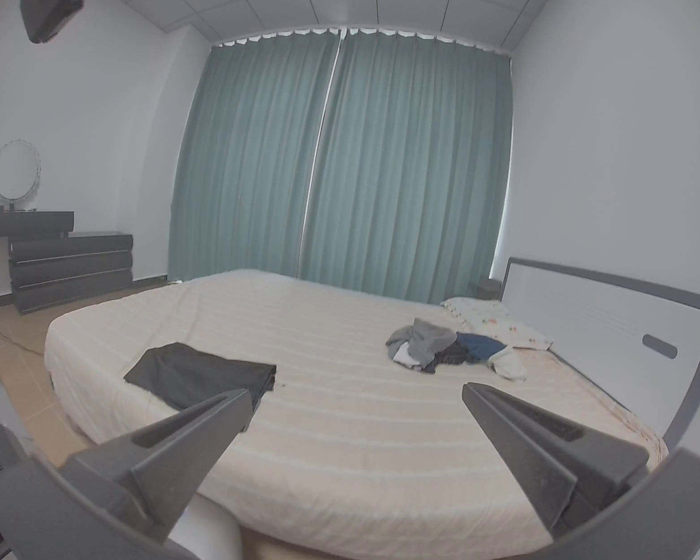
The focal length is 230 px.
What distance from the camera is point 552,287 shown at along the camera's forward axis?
1.025m

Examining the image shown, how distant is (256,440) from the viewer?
37.0 centimetres

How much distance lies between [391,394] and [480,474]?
0.974 feet

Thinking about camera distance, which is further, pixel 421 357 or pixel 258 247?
pixel 258 247

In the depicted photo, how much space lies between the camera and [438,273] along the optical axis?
6.392 feet

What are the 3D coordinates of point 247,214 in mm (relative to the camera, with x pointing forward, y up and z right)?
(2064, 616, -978)

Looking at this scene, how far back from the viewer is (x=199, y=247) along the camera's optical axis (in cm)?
219.6

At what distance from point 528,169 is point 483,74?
1.102 m

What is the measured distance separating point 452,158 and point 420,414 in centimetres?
195.0

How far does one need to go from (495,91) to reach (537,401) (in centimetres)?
244.2

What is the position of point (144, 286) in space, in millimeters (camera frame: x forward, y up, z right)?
(1980, -85, -2167)

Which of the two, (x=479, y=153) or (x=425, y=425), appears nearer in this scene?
(x=425, y=425)

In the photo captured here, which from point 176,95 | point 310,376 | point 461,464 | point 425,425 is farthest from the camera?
point 176,95

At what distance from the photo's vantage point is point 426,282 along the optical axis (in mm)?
1968

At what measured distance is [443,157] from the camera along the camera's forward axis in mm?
1748

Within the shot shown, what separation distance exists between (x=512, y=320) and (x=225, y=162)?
269.8cm

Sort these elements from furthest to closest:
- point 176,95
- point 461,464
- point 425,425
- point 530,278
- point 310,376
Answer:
point 176,95 > point 530,278 > point 310,376 > point 425,425 > point 461,464

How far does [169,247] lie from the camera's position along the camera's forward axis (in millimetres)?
2249

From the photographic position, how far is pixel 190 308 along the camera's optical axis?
0.853 metres

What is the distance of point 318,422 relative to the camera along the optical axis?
17.94 inches

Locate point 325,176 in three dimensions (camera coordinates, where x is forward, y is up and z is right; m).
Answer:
(1.911, 0.889, -0.210)

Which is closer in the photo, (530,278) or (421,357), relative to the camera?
(421,357)

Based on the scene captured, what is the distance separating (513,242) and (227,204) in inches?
100.34
